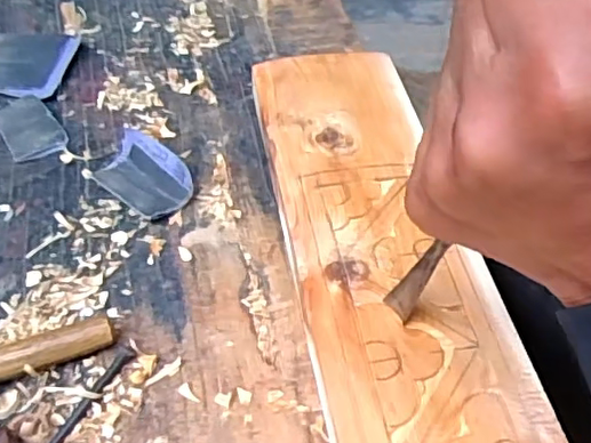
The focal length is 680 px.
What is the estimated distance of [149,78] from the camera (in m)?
0.513

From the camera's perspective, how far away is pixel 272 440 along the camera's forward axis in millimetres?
319

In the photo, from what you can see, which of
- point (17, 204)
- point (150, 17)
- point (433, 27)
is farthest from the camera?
point (433, 27)

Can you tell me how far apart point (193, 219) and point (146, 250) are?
0.114 feet

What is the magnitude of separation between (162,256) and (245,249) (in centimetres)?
4.7

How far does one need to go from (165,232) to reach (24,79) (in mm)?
192

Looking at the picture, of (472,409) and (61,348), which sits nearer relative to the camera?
(472,409)

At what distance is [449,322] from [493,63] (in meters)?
0.178

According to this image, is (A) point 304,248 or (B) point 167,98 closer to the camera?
(A) point 304,248

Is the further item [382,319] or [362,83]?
[362,83]

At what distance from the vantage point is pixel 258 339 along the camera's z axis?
35.7 cm

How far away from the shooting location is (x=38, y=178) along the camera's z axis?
0.441m

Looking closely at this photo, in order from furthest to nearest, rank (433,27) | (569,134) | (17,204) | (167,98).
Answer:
(433,27) → (167,98) → (17,204) → (569,134)

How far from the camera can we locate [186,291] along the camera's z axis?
378 millimetres

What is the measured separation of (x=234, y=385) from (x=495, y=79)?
217 millimetres

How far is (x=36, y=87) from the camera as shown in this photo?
19.60 inches

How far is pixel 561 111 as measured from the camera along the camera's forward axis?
0.514 feet

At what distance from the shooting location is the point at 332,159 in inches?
15.94

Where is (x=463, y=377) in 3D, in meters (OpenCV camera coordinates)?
(0.076, 0.071, 0.309)

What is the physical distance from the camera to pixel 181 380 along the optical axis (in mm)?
339

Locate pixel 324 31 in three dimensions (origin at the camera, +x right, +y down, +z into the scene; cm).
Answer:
(2.3, -15.2, 54.7)

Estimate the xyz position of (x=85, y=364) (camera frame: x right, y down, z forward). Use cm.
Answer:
(-10.6, 7.2, 34.7)

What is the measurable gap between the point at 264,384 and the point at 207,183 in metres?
0.151
